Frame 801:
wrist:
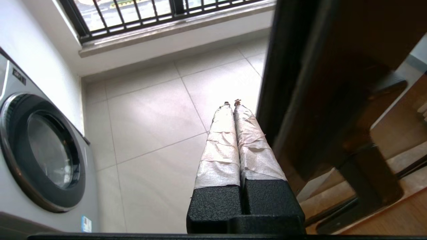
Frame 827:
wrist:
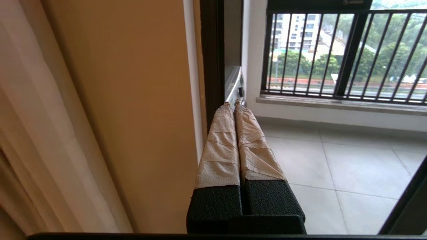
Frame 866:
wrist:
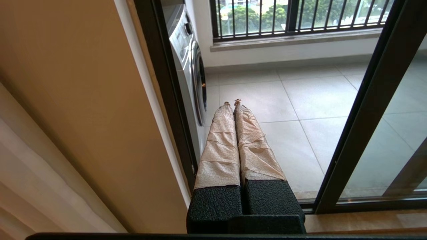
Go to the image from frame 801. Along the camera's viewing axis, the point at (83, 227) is 39 inches out.
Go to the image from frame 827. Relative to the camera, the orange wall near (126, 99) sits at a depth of 14 inches.
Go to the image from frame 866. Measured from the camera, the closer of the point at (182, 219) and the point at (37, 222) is the point at (37, 222).
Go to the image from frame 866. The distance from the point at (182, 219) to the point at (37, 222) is 16 inches.
